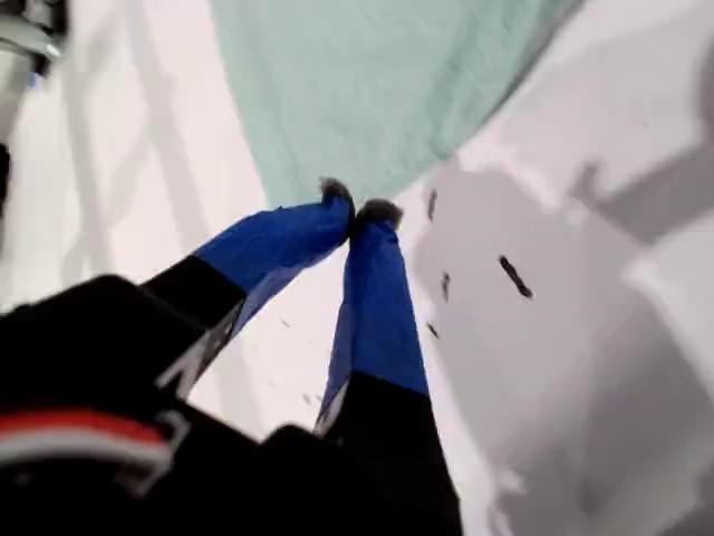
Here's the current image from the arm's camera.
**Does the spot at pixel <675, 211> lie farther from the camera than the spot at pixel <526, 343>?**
no

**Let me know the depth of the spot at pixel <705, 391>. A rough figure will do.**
about 14 cm

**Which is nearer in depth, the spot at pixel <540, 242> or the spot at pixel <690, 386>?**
the spot at pixel <690, 386>

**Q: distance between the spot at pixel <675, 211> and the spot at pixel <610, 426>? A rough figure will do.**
about 6 cm

